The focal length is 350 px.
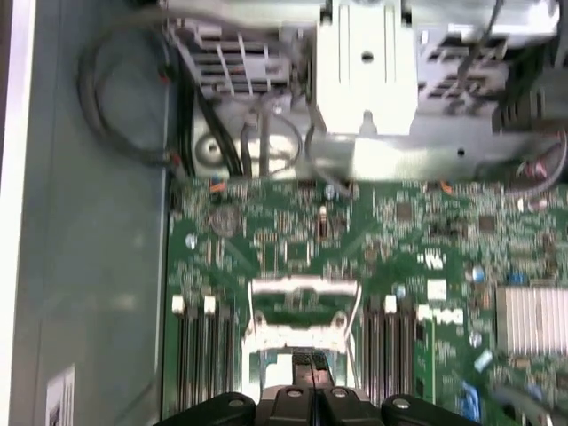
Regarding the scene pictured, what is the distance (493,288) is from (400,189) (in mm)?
93

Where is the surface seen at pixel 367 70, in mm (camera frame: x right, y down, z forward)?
(40, -70, 166)

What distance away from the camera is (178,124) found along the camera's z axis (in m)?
0.254

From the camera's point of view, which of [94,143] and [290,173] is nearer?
[94,143]

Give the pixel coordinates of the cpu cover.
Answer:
(302, 283)

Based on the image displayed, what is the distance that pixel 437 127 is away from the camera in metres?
0.261

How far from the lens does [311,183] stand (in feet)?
0.792

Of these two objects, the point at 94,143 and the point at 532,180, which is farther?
the point at 532,180

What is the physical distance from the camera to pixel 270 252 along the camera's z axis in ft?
0.790

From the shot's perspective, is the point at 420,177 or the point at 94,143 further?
the point at 420,177

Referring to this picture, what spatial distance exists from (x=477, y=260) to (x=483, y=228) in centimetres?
2.3

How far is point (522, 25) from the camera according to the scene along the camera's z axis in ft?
0.565

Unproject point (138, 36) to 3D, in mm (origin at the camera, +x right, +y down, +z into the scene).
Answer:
(-80, -101, 194)

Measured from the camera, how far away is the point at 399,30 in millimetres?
168

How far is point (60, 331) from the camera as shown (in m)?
0.128

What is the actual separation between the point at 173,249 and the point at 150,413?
0.104m

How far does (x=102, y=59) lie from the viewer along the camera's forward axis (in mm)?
150

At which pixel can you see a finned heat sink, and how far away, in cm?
[532,319], 23.1 cm

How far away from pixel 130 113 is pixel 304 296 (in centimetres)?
15.5
